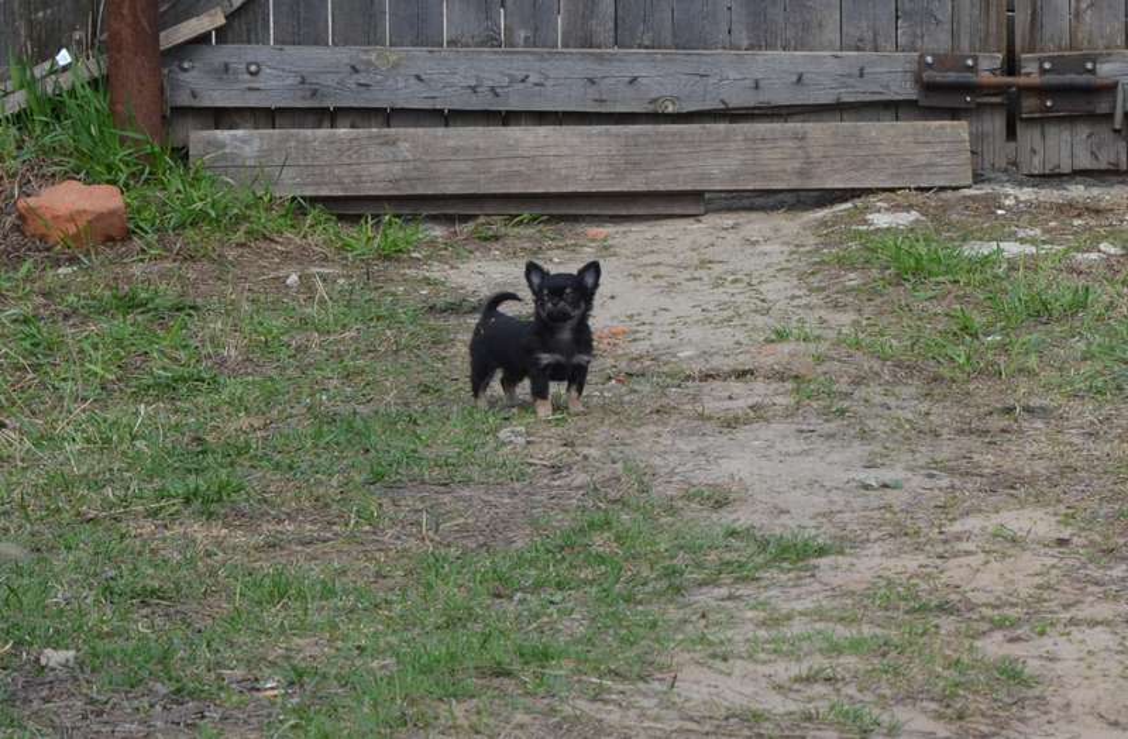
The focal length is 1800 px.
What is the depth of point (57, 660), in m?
4.973
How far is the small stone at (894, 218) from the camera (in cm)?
1062.5
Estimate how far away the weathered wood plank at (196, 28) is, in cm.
1082.0
